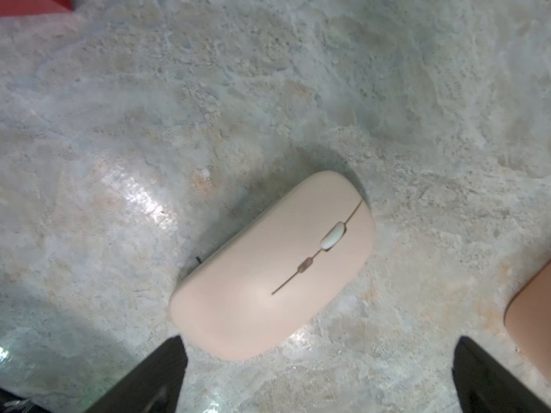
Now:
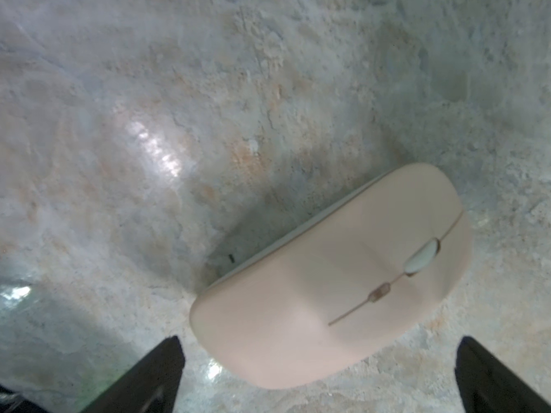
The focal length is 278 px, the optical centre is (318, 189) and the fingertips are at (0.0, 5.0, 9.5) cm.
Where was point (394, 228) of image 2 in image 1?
[310, 218]
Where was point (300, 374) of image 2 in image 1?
[257, 344]
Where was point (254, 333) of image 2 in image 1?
[218, 311]
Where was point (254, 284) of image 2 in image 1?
[214, 272]
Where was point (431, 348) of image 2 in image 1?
[370, 316]
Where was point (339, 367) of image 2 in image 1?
[289, 333]
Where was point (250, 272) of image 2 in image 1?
[211, 264]
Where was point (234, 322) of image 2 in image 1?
[202, 305]
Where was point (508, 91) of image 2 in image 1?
[383, 115]
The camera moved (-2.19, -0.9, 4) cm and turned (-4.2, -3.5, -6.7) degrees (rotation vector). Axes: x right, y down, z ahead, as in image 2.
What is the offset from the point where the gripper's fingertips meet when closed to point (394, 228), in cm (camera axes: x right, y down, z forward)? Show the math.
Match in image 1: (310, 218)
Lens distortion: small
With the camera's turn undone = (310, 218) rotated by (4.2, 3.5, 6.7) degrees = (325, 197)
Disparity in x = 325 - 394 = -69 px
Pixels from centre = 325 - 318 = 7 px
Depth = (focal length × move right - pixels from centre × move ahead) / disparity = (278 × (-2.19) - 7 × 4) / (-69) = (-608.82 - 28) / (-69) = -636.82 / (-69) = 9.2 cm
Right of the camera = (x - centre x) × depth / focal length = (394 - 318) × 9.2 / 278 = 2.5 cm
Down from the camera = (y - centre y) × depth / focal length = (228 - 189) × 9.2 / 278 = 1.3 cm
Offset = (right, down, depth) - fingertips = (2.5, 1.3, 9.2) - (0.0, 5.0, 9.5) = (2.5, -3.7, -0.3) cm
Between the fingers? no
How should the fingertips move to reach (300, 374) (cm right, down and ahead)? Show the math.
Match in image 1: (257, 344)
Lens distortion: small
With the camera's turn undone = (257, 344) rotated by (4.2, 3.5, 6.7) degrees = (261, 310)
Disparity in y = 310 - 374 = -64 px
Pixels from centre = 310 - 189 = 121 px
Depth = (focal length × move down - pixels from centre × move ahead) / disparity = (278 × (-0.9) - 121 × 4) / (-64) = (-250.2 - 484) / (-64) = -734.2 / (-64) = 11.5 cm
Right of the camera ≈ -0.7 cm
Down from the camera ≈ 7.2 cm
Offset = (right, down, depth) - fingertips = (-0.7, 7.2, 11.5) - (0.0, 5.0, 9.5) = (-0.7, 2.2, 2.0) cm
Between the fingers? no
